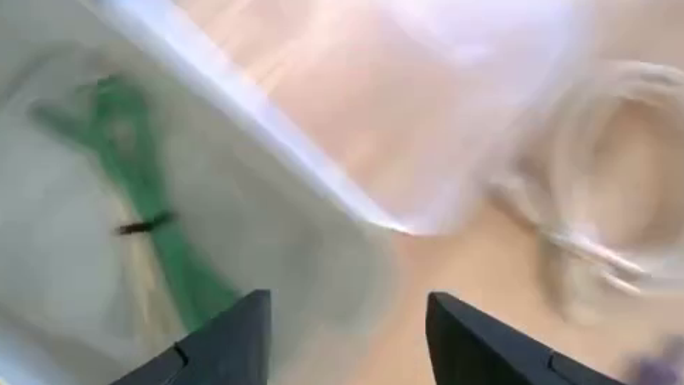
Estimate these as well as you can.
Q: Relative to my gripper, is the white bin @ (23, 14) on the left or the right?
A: For the white bin @ (23, 14), it's left.
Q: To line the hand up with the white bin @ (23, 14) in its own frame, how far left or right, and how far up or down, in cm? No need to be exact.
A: It's 15 cm to the left and 8 cm up.
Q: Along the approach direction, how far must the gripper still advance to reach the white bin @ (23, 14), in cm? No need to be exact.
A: 15 cm.
